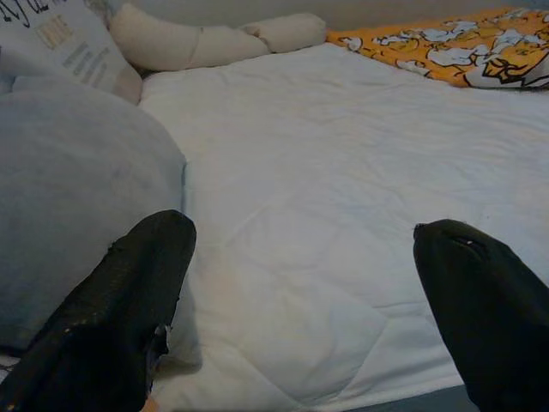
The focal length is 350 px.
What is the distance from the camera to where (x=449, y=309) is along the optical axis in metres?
0.082

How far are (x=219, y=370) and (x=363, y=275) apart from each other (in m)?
0.177

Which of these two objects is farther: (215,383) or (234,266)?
(234,266)

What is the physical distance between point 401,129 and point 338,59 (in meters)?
0.517

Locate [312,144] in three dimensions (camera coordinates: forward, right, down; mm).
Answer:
(640, 67, -118)

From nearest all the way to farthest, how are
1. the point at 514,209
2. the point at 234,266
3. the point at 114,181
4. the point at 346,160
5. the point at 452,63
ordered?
1. the point at 114,181
2. the point at 234,266
3. the point at 514,209
4. the point at 346,160
5. the point at 452,63

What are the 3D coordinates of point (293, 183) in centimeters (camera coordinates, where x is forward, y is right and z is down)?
(53.6, 2.7, -3.9)

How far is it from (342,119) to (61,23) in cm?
61.5

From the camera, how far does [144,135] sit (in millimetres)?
431

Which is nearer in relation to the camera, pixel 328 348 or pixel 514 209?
pixel 328 348

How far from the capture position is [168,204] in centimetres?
36.0

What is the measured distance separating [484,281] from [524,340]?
0.042ft

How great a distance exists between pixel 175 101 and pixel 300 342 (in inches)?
29.40

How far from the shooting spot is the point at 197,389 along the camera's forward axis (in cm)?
31.1

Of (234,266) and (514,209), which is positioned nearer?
(234,266)

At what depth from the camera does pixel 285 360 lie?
1.078ft

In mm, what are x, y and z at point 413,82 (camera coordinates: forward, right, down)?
(857, 340, -312)

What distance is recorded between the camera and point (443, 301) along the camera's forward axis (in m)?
0.084

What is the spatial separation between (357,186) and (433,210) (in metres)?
0.110

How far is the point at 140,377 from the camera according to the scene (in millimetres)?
68

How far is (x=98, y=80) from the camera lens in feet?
2.479

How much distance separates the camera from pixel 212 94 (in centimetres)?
91.6

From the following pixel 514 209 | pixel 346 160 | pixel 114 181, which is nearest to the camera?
pixel 114 181
